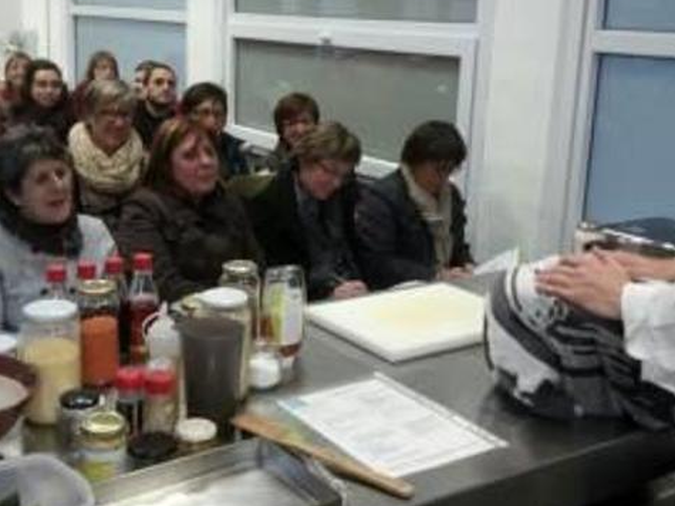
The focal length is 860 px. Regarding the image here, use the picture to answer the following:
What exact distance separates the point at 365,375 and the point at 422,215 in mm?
1438

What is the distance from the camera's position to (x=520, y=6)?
111 inches

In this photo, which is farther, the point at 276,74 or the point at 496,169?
the point at 276,74

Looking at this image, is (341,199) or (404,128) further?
(404,128)

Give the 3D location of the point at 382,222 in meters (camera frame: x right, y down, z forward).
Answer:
(0.15, -0.10, 2.84)

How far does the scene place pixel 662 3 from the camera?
2558 mm

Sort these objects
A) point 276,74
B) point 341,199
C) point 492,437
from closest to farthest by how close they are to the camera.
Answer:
point 492,437 → point 341,199 → point 276,74

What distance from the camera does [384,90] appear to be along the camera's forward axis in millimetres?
3536

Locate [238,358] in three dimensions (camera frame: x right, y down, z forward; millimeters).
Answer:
(-148, 156, 1270)

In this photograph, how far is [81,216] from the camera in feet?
6.91

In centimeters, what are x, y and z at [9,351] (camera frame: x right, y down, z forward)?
(-49, 15, 126)

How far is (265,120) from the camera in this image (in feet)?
14.1

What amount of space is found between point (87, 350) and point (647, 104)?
199cm

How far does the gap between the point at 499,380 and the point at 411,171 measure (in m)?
1.47

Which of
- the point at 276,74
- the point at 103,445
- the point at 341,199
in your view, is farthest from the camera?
the point at 276,74

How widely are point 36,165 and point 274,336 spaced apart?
79 cm

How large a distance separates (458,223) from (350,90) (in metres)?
1.00

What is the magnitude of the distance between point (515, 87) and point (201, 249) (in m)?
1.25

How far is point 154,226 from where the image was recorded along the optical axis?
223 centimetres

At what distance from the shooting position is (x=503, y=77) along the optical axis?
2.91m

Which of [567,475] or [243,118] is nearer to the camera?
[567,475]

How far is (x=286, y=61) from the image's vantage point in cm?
405

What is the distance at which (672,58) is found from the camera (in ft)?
8.35
